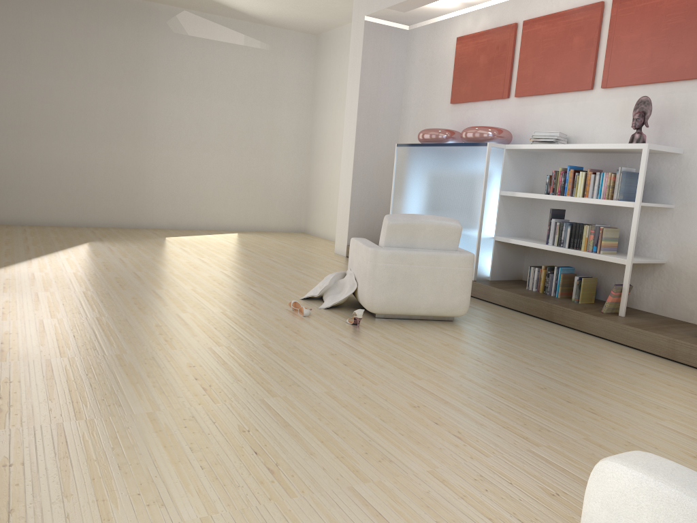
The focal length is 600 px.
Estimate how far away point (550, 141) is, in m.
5.862
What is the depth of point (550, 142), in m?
5.887
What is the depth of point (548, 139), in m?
5.871
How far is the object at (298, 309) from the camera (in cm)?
488.7
